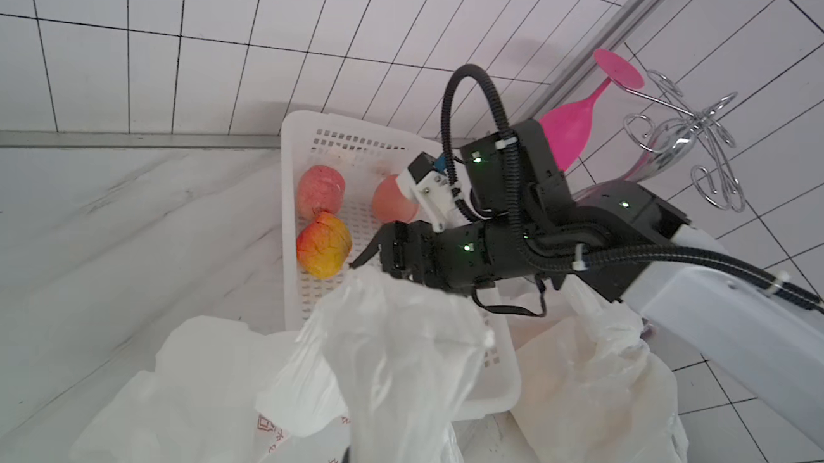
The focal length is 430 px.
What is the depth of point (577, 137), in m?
0.608
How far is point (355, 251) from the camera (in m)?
0.591
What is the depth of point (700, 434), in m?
0.648
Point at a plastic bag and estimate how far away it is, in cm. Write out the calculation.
Pixel: (596, 415)
Opposite edges: (526, 437), (661, 362)
Span in the image = sqrt((661 - 526)^2 + (437 - 362)^2) = 154 px
True span: about 16.7 cm
Depth = focal length * true span / span in the image = 430 * 16.7 / 154 = 46.6 cm
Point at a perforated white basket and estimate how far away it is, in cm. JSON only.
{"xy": [368, 151], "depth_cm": 59.8}
